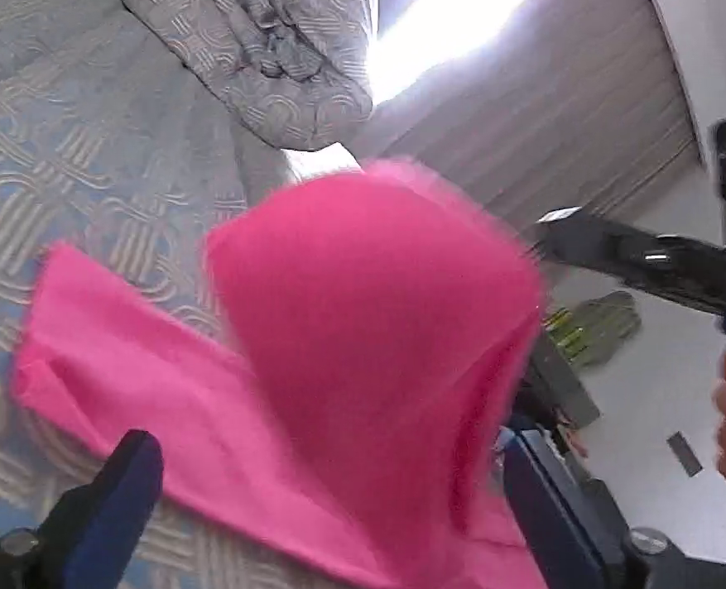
* **dist the surface at (585, 89) to the surface at (561, 384):** 4.9 feet.
* **the surface at (585, 89) depth estimate:** 7.6 feet.
* **the surface at (617, 42) camera range:** 7.2 feet.
* **the surface at (561, 384) camera depth:** 7.6 feet.
